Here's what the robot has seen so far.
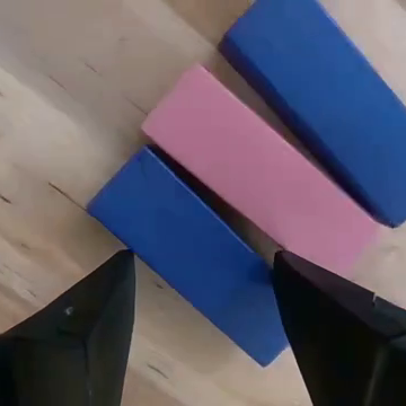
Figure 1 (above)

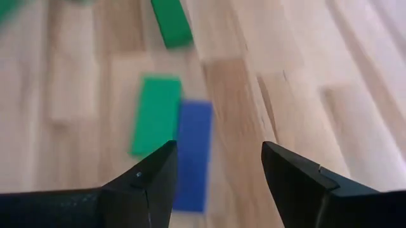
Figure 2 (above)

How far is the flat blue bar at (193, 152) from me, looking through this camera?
14.2 centimeters

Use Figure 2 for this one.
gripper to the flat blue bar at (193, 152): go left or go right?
left

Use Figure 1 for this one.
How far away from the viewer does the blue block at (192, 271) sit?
10.9 centimeters

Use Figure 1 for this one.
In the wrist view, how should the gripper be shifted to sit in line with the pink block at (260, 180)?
right 1.2 centimeters, up 2.5 centimeters

